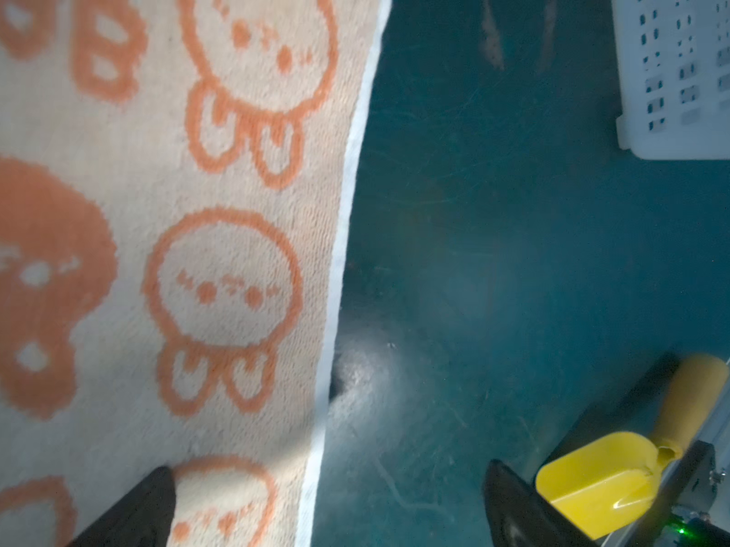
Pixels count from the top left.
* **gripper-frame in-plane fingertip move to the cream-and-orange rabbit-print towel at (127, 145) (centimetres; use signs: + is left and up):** (5.6, 8.2)
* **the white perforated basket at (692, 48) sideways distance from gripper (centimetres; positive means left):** -17.3
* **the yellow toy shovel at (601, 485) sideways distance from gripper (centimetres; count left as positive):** -16.5
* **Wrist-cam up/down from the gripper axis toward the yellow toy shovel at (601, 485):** down
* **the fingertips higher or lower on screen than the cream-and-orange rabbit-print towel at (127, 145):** lower
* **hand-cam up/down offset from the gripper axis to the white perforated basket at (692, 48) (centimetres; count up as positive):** 11.6
